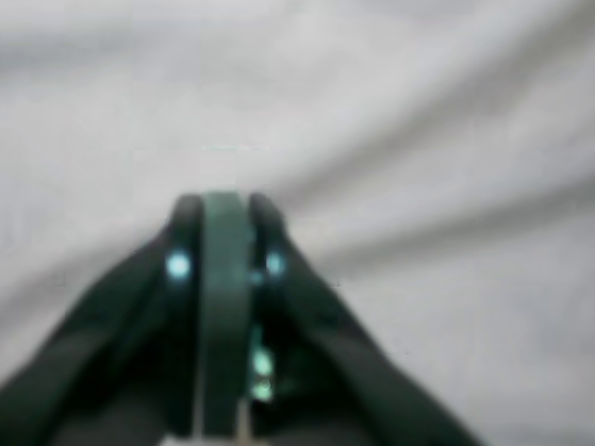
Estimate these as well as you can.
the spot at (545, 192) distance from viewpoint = 23.2 centimeters
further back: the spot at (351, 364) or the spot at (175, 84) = the spot at (175, 84)
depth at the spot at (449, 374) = 22.0 centimeters
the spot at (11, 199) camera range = 20.3 centimeters
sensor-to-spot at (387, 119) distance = 22.7 centimeters
